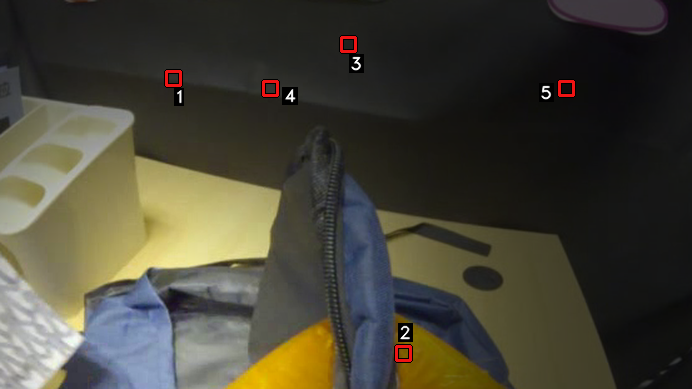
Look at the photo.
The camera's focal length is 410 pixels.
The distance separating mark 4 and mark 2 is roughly 56.1 cm.
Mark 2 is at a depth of 11.5 cm.
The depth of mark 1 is 65.5 cm.
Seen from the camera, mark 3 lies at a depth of 54.2 cm.
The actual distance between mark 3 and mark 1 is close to 33.1 cm.
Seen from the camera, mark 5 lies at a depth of 46.7 cm.
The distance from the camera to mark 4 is 60.5 cm.
